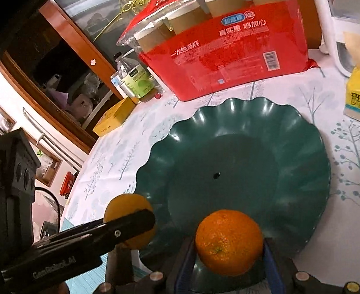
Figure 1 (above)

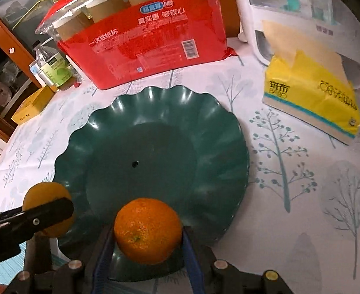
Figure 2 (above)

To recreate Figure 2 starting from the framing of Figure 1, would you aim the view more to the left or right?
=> Right
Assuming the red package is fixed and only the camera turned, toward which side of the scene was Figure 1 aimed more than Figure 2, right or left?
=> Left
